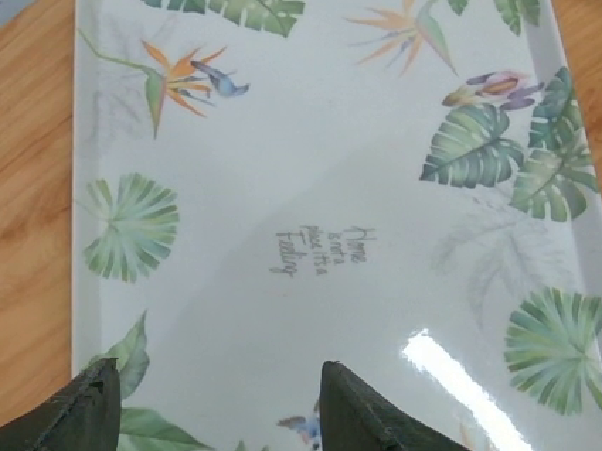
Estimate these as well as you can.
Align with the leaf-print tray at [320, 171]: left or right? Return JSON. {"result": "right"}
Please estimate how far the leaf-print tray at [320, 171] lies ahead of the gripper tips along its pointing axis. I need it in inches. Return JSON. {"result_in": 8.7}
